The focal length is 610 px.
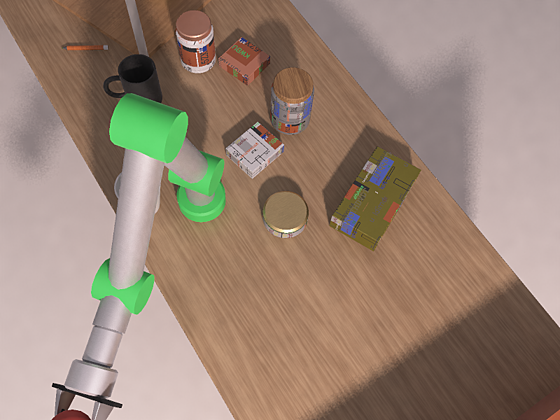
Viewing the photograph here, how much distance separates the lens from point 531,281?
188.3cm

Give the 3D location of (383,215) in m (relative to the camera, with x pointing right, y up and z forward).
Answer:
(0.188, -0.010, 1.105)

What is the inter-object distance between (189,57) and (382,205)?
1.617ft

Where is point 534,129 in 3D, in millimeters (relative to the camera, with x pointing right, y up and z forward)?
(888, 280, 2117)

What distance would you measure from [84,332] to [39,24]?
2.895 ft

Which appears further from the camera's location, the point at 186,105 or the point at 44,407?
the point at 44,407

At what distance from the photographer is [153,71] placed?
1.20 meters

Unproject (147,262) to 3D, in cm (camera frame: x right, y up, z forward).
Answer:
(-24.1, -9.5, 110.4)

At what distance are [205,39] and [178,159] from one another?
17.09 inches

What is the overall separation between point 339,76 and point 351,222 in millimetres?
365

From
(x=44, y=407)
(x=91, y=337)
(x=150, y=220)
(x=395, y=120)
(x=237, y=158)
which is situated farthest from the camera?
(x=395, y=120)

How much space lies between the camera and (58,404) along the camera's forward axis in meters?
0.92

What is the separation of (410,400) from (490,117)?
1387 millimetres

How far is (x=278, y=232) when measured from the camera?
1.11m

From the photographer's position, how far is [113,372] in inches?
35.93

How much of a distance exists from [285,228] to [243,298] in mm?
147

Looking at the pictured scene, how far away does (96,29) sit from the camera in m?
1.32

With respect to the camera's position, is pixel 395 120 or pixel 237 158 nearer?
pixel 237 158

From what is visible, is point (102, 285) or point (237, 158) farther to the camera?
point (237, 158)

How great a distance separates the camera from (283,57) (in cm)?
130.8

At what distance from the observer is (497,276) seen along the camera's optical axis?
111.9 centimetres

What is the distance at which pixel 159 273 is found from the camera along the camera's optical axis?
109.6 centimetres

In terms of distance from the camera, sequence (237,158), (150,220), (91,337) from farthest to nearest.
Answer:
(237,158), (91,337), (150,220)
